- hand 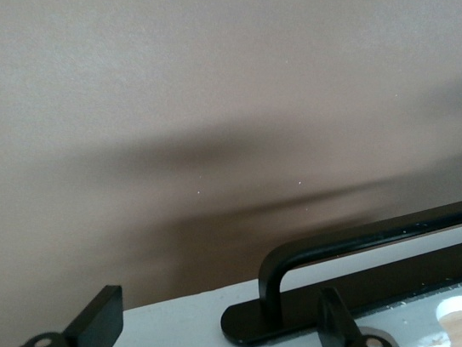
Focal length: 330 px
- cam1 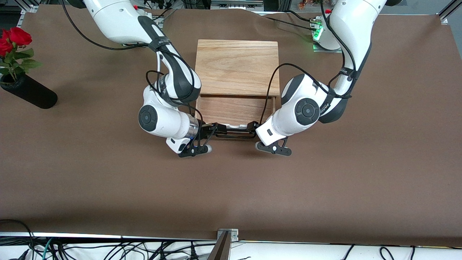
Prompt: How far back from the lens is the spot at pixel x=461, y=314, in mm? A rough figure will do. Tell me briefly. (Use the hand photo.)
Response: Roughly 181 mm from the viewpoint.

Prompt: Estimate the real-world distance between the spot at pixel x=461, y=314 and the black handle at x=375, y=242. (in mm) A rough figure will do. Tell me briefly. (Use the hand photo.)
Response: It's about 77 mm.

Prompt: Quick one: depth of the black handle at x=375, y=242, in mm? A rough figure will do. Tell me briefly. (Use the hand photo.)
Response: It's roughly 161 mm from the lens.

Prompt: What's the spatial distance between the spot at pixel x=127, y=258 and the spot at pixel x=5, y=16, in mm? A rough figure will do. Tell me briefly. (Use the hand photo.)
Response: Looks like 206 mm.

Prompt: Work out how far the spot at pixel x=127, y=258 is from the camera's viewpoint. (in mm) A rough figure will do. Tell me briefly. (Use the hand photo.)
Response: Depth: 290 mm.

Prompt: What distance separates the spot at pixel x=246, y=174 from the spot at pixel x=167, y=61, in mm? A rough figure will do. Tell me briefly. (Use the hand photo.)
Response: That's roughly 117 mm.

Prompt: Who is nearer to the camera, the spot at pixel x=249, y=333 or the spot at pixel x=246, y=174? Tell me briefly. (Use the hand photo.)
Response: It looks like the spot at pixel x=249, y=333 is nearer.

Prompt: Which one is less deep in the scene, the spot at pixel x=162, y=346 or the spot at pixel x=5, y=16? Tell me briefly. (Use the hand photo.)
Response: The spot at pixel x=162, y=346 is closer.

